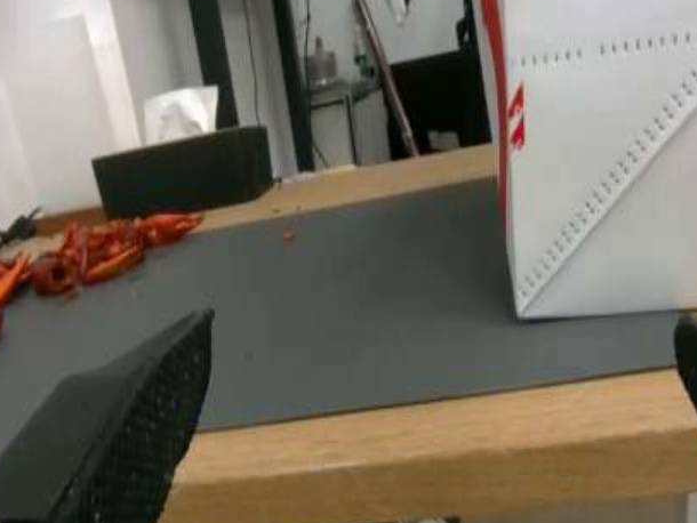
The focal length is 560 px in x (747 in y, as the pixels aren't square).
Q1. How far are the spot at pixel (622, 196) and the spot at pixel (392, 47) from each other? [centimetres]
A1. 266.5 cm

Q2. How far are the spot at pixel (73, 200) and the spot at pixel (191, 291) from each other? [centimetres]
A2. 57.2 cm

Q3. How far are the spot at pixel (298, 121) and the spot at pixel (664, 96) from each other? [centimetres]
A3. 137.0 cm

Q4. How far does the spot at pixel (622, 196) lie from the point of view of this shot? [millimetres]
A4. 248 mm

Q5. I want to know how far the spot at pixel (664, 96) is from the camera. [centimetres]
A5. 23.2 cm

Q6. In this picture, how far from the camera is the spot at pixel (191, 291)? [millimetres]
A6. 457 mm

